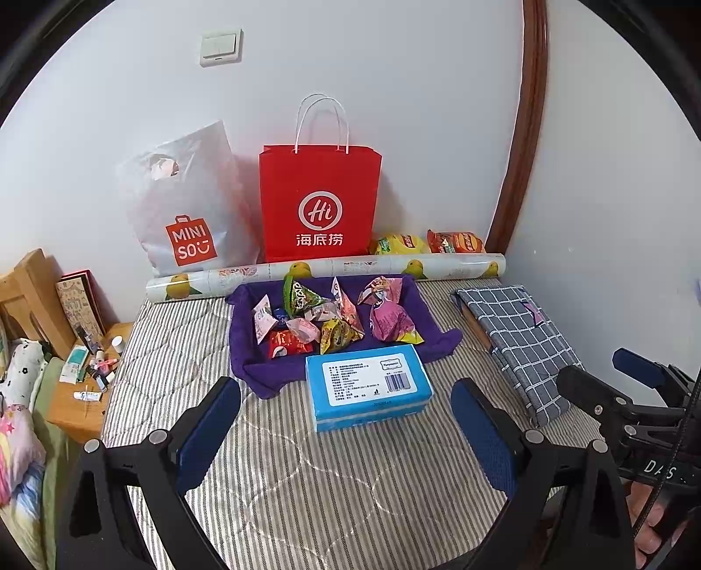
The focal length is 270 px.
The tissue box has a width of 3.8 in.
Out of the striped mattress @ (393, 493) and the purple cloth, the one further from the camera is the purple cloth.
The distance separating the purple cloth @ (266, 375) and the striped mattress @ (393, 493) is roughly 9.1 in.
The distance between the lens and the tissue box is 12.7 in.
